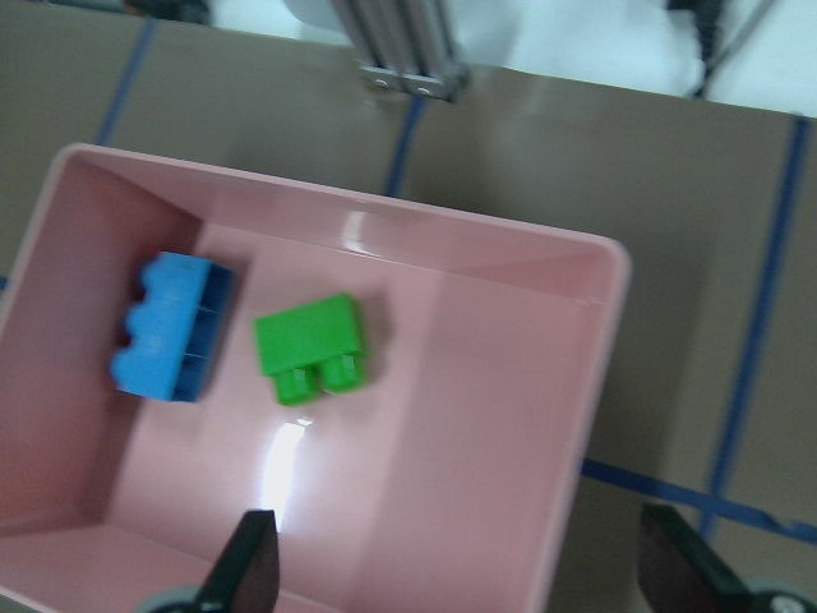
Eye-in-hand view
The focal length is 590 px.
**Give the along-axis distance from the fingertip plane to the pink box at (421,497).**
About 8in

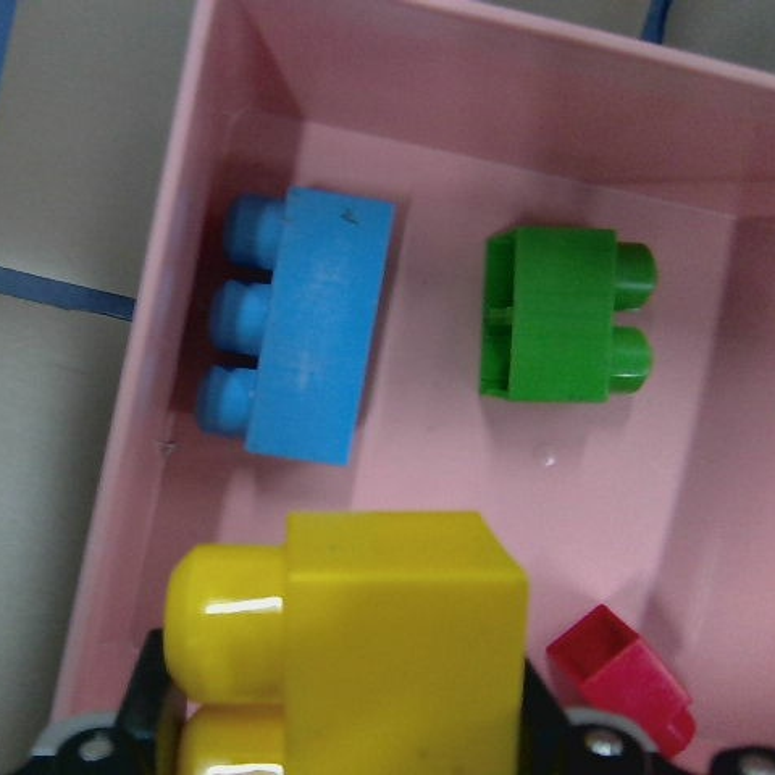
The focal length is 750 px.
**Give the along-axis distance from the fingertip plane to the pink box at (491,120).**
About 4in

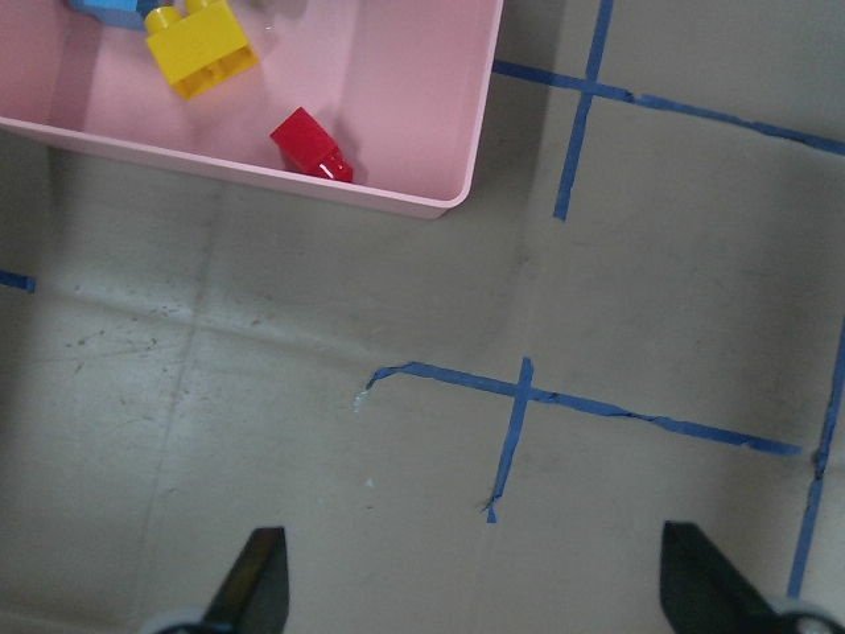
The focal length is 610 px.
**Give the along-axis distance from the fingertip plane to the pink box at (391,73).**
About 13in

